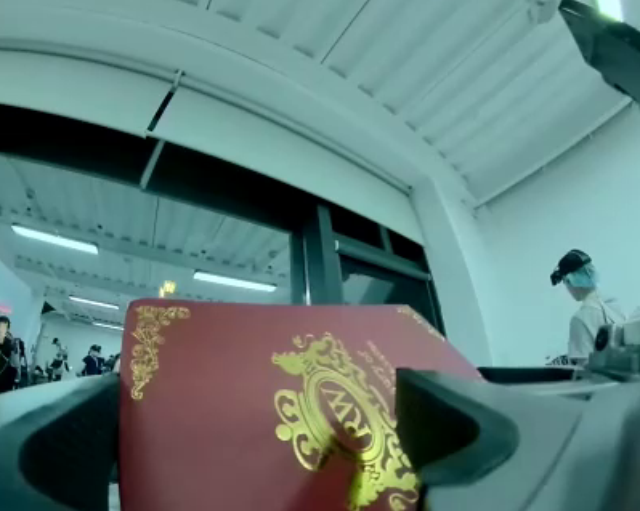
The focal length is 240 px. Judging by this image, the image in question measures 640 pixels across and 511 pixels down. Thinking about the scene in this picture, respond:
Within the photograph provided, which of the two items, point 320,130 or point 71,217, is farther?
point 71,217

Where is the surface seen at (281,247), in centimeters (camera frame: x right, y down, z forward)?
(-48.5, -10.3, 305.4)

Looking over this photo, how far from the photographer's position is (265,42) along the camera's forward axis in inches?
40.60

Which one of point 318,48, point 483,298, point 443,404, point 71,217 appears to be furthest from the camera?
point 71,217

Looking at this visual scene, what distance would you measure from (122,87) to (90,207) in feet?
6.620

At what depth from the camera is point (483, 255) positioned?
1.853 m

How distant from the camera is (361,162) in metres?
1.541

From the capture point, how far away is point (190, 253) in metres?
2.952

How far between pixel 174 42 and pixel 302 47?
710mm

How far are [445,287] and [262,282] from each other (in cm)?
228.0

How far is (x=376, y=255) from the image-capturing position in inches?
50.84

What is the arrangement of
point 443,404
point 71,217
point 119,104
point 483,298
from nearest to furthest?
point 443,404 → point 119,104 → point 483,298 → point 71,217

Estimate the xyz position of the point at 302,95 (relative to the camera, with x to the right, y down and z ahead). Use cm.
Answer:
(-5.8, -83.5, 113.4)

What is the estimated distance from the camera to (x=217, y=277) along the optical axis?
2825 millimetres

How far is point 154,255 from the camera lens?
269.2cm

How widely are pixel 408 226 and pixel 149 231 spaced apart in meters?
2.688

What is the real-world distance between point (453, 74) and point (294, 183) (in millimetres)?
1387

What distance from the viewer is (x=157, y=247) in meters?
2.710

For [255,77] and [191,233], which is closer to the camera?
[255,77]

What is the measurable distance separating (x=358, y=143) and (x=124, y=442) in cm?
162.9

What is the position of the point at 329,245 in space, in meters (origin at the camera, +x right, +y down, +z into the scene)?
(0.043, -0.042, 1.085)

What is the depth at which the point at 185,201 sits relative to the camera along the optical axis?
101.1 cm

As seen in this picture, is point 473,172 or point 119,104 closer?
point 119,104
